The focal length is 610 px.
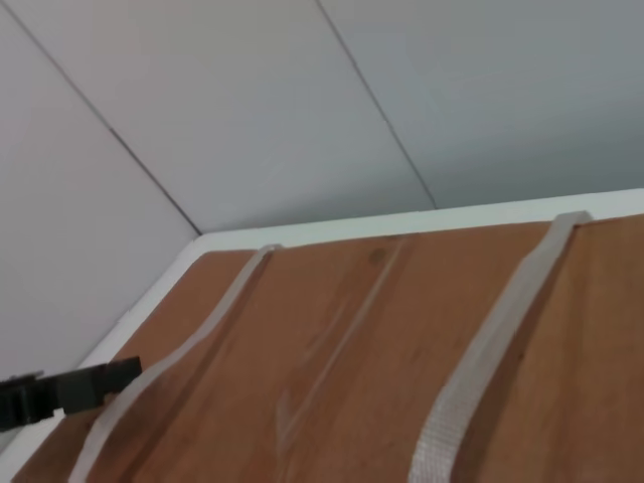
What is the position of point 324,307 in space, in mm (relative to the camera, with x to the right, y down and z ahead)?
(-3, 38, 357)

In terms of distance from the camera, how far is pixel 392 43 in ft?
1.893

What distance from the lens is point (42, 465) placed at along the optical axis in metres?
0.382

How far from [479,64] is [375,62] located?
10.6cm

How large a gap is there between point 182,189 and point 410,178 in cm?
40.1

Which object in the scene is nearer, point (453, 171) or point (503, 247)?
point (503, 247)

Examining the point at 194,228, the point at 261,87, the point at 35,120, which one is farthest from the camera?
the point at 194,228

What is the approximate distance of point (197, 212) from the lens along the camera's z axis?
0.961 m

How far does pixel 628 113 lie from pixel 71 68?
70.0 centimetres

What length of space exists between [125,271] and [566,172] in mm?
645

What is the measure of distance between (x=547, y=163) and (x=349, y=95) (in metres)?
0.213

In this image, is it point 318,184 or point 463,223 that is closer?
point 463,223

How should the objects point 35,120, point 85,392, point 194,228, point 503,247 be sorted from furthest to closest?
point 194,228 → point 35,120 → point 85,392 → point 503,247

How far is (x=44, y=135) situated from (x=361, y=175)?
0.454 metres

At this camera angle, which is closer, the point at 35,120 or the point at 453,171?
the point at 453,171

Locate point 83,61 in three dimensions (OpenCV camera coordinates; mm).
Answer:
(-329, -243, 823)

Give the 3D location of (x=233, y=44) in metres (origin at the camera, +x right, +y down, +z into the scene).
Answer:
(-0.104, -0.218, 0.674)

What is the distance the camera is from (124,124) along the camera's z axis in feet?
2.893

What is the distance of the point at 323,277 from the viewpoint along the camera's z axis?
38.1 centimetres

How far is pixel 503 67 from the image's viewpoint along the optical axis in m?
0.534

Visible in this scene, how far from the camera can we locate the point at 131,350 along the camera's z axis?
0.445 meters

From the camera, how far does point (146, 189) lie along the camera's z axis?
3.102 feet

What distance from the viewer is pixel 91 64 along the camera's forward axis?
0.819m
